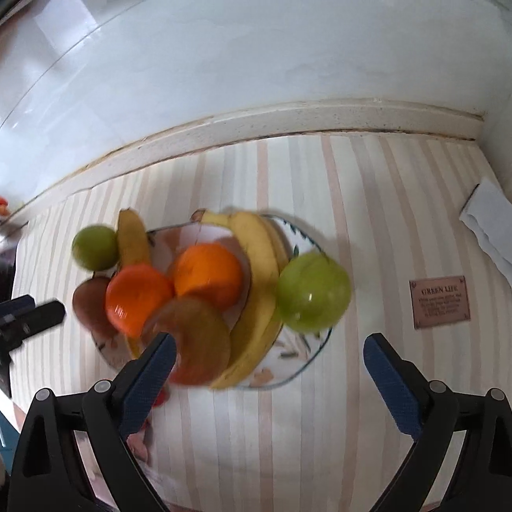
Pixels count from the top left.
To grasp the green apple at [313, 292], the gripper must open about 0.053 m.
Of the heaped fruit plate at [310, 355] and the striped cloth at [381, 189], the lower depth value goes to the heaped fruit plate.
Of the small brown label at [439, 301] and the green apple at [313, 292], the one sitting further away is the small brown label.
